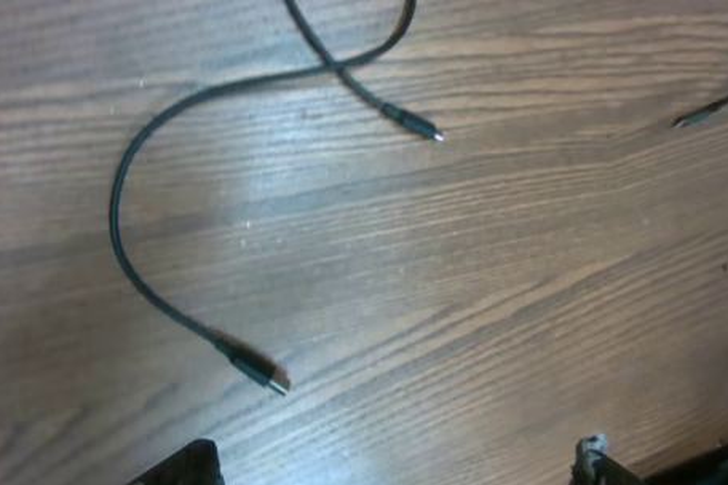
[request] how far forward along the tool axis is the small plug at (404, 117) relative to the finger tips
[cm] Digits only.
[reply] 25.2
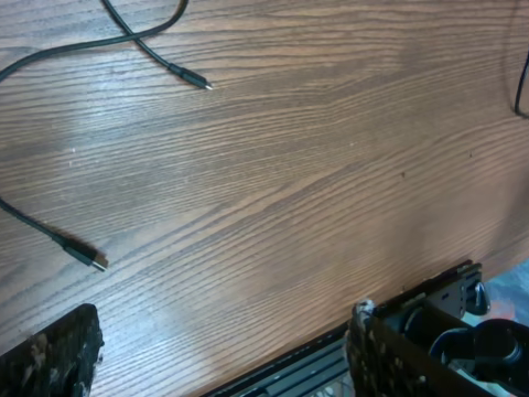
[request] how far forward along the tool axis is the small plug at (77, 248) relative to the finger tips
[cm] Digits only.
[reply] 17.6
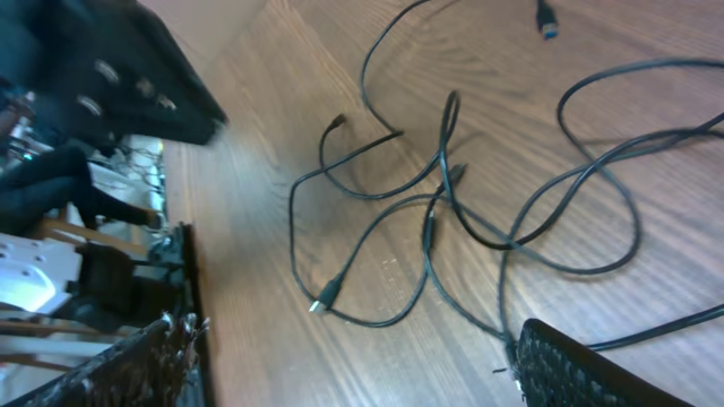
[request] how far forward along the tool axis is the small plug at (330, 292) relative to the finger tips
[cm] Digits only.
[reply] 25.2
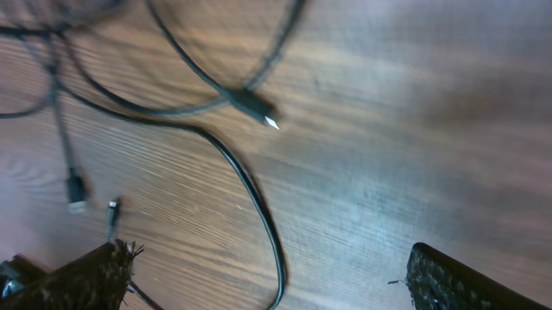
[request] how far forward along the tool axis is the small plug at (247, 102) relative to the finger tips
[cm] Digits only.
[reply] 9.3
